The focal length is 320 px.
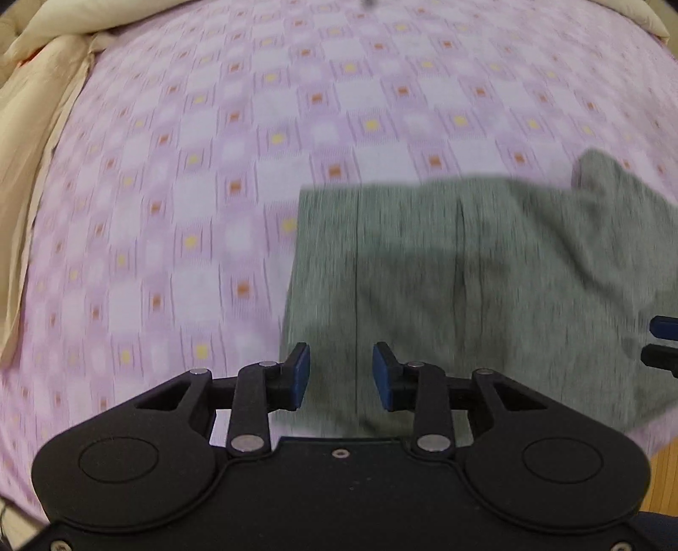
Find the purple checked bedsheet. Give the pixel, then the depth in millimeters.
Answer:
[211,190], 237 millimeters

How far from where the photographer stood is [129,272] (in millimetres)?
223

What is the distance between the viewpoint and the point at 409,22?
290mm

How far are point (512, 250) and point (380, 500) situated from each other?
18.6 cm

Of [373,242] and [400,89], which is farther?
[400,89]

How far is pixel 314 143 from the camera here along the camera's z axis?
242mm

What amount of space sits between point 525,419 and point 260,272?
19.0cm

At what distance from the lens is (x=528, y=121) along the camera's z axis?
244 mm

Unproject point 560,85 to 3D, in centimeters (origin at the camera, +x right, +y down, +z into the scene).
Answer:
(24.7, -23.0, 26.2)

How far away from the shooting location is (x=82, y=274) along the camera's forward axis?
224 millimetres

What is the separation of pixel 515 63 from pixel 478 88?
0.092 m

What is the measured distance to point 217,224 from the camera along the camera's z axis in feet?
0.749

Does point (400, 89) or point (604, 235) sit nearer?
point (604, 235)

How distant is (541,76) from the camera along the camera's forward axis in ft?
0.868

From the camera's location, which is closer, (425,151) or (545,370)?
(545,370)

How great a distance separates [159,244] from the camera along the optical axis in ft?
0.746

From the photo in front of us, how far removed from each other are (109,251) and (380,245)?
9.54 inches

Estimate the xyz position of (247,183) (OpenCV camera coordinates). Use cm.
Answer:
(-8.2, -7.7, 23.6)
